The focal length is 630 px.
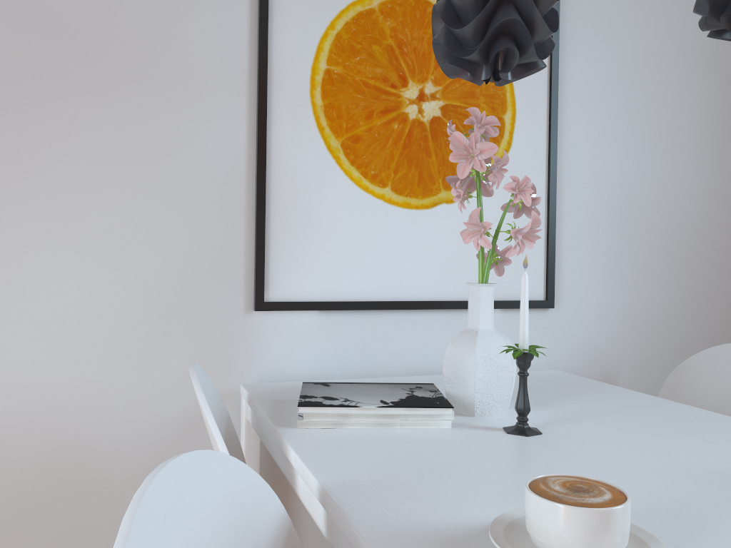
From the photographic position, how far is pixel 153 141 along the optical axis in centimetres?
138

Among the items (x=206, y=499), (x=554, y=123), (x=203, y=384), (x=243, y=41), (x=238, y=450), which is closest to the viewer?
(x=206, y=499)

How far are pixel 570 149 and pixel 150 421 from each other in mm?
1268

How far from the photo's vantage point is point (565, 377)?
1.55 metres

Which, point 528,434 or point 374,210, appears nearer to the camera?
point 528,434

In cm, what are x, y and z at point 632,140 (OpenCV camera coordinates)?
(80, -36, 177)

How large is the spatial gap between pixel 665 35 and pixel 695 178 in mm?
420

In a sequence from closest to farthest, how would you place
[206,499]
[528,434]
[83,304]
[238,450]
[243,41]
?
[206,499] < [528,434] < [238,450] < [83,304] < [243,41]

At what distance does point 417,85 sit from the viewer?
1560 mm

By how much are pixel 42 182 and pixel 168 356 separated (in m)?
0.45

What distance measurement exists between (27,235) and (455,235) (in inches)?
38.5

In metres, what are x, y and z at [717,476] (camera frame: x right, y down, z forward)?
(0.49, 0.28, 0.84)

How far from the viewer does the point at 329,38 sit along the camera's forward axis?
4.89 ft

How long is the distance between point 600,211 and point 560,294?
26cm

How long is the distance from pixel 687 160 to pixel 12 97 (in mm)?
1760

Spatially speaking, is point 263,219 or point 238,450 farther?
point 263,219

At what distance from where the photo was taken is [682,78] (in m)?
1.83

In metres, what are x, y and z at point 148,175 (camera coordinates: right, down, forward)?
(-0.43, -0.20, 1.38)

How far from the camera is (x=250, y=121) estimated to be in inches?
56.9

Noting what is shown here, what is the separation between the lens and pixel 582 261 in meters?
1.73

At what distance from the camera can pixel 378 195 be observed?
1.53m

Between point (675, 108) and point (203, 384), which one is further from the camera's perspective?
point (675, 108)

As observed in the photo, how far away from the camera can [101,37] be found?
1.34 m
